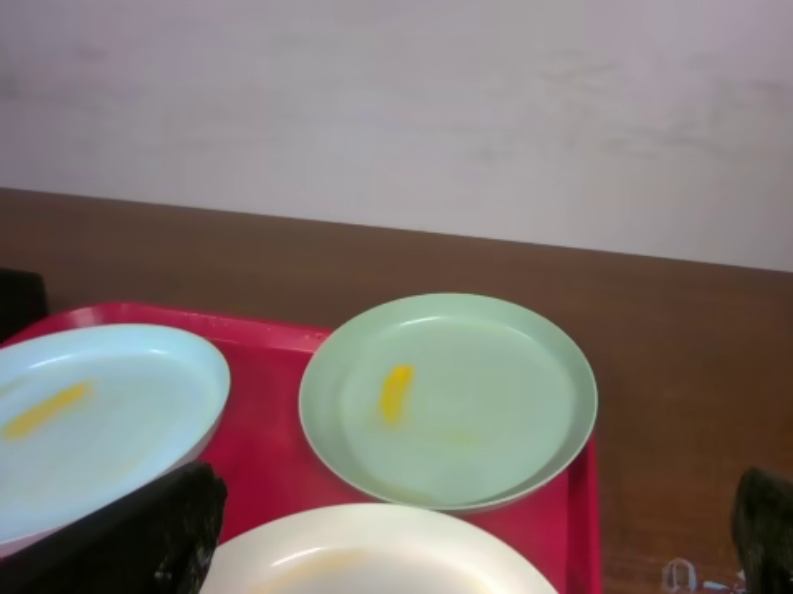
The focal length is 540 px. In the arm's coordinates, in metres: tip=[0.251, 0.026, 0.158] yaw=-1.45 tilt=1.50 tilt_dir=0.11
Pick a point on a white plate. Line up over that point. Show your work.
White plate: at (367, 546)
Spot straight below the gripper: below the picture
Offset right in the picture ≈ -0.044 m
Offset up in the picture ≈ 0.098 m
Picture right, in the arm's axes = (cos(yaw), sin(yaw)) = (cos(-1.45), sin(-1.45)) = (0.121, -0.993)
Picture up, in the arm's axes = (-sin(yaw), cos(yaw)) = (0.993, 0.121)
Move = offset right × picture right + offset up × picture up = -0.044 × (0.121, -0.993) + 0.098 × (0.993, 0.121) = (0.092, 0.056) m
New position = tip + move = (0.251, 0.026) + (0.092, 0.056) = (0.343, 0.082) m
Distance to move = √(0.092² + 0.056²) = 0.108 m
Lined up before the move (within 0.02 m)? 0.108 ≥ 0.02, so no
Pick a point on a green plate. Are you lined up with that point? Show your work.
Green plate: at (488, 434)
Spot straight below the gripper: below the picture
Offset right in the picture ≈ 0.016 m
Offset up in the picture ≈ 0.185 m
Picture right, in the arm's axes = (cos(yaw), sin(yaw)) = (cos(-1.45), sin(-1.45)) = (0.121, -0.993)
Picture up, in the arm's axes = (-sin(yaw), cos(yaw)) = (0.993, 0.121)
Move = offset right × picture right + offset up × picture up = 0.016 × (0.121, -0.993) + 0.185 × (0.993, 0.121) = (0.186, 0.006) m
New position = tip + move = (0.251, 0.026) + (0.186, 0.006) = (0.437, 0.032) m
Distance to move = √(0.186² + 0.006²) = 0.186 m
Lined up (within 0.02 m)? 0.186 ≥ 0.02, so no
